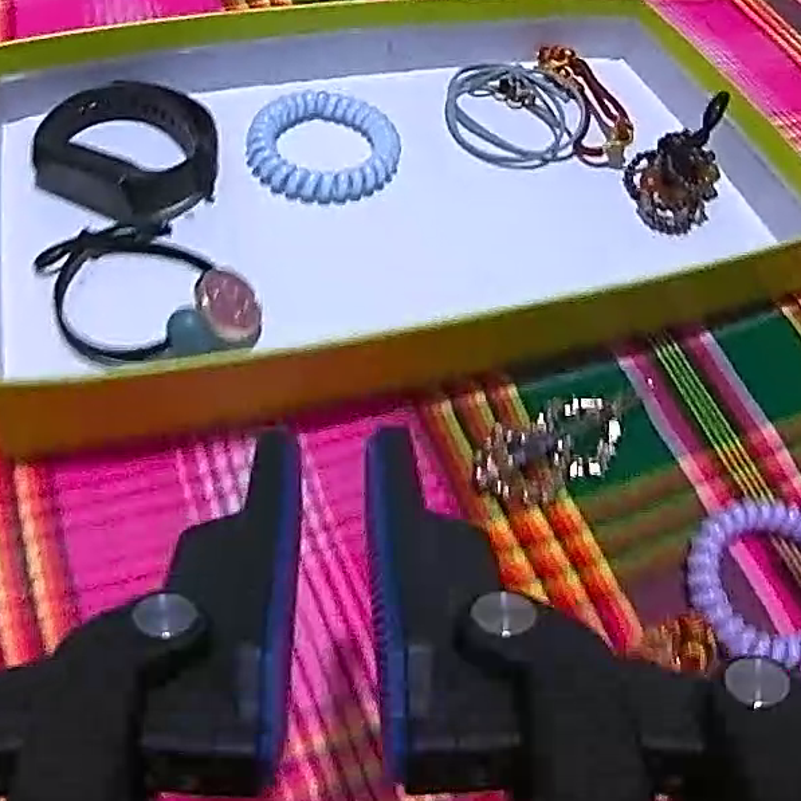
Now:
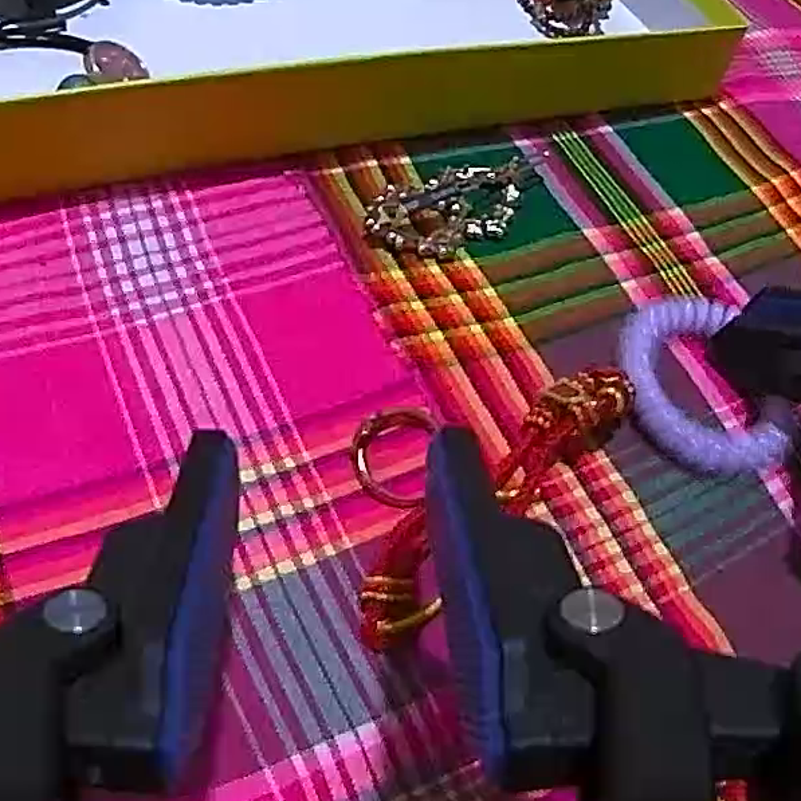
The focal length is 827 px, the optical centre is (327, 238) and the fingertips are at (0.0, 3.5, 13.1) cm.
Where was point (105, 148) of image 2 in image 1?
[224, 402]
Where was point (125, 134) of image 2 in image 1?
[245, 391]
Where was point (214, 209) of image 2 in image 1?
[326, 456]
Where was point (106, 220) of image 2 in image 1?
[222, 468]
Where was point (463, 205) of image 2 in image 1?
[567, 444]
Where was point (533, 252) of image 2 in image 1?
[631, 489]
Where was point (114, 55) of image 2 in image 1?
[226, 286]
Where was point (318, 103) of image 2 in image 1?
[435, 354]
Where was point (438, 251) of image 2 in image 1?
[541, 496]
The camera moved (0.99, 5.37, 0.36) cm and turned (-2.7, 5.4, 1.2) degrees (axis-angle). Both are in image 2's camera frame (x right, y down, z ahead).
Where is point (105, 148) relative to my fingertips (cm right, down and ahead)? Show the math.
Match in image 1: (224, 402)
Lens distortion: small
Corrected for the turn = (224, 402) rotated by (2.7, -5.4, -1.2) degrees = (148, 367)
Shift in y = 367 - 148 = 219 px
Pixels from centre = 367 - 238 = 129 px
Depth = (focal length * move down - pixels from centre * move ahead) / shift = (827 * 5.37 - 129 * 0.36) / 219 = (4440.99 - 46.44) / 219 = 4394.55 / 219 = 20.1 cm
Right of the camera ~ -5.5 cm
Down from the camera ~ -2.3 cm
Offset = (right, down, depth) - fingertips = (-5.5, -2.3, 20.1) - (0.0, 3.5, 13.1) = (-5.5, -5.8, 7.0) cm
Between the fingers? no
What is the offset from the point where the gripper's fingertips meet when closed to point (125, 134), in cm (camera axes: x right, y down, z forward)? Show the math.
Match in image 1: (245, 391)
Lens distortion: small
Corrected for the turn = (245, 391) rotated by (2.7, -5.4, -1.2) degrees = (169, 355)
Shift in y = 355 - 134 = 221 px
Pixels from centre = 355 - 238 = 117 px
Depth = (focal length * move down - pixels from centre * move ahead) / shift = (827 * 5.37 - 117 * 0.36) / 221 = (4440.99 - 42.12) / 221 = 4398.87 / 221 = 19.9 cm
Right of the camera ~ -5.0 cm
Down from the camera ~ -2.6 cm
Offset = (right, down, depth) - fingertips = (-5.0, -2.6, 19.9) - (0.0, 3.5, 13.1) = (-5.0, -6.1, 6.8) cm
Between the fingers? no
